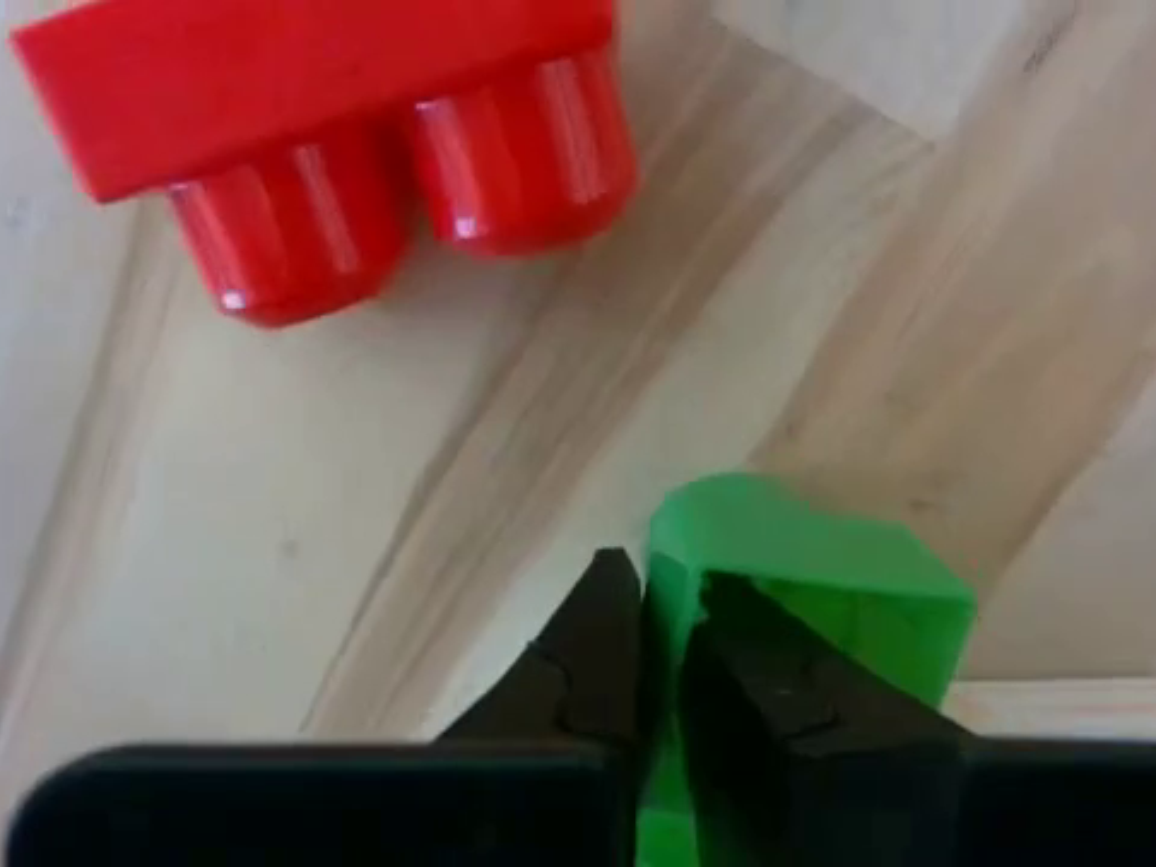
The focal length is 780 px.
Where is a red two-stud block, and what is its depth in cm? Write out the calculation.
Position in the image: (254, 104)
Edges: (75, 163), (634, 163)
Size in the image = 634 - 75 = 559 px
Actual size ≈ 6.2 cm
Depth = focal length · actual size / size in the image = 780 · 6.2 / 559 = 8.7 cm
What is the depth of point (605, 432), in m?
0.122
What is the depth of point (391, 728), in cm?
14.1
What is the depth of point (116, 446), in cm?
13.1
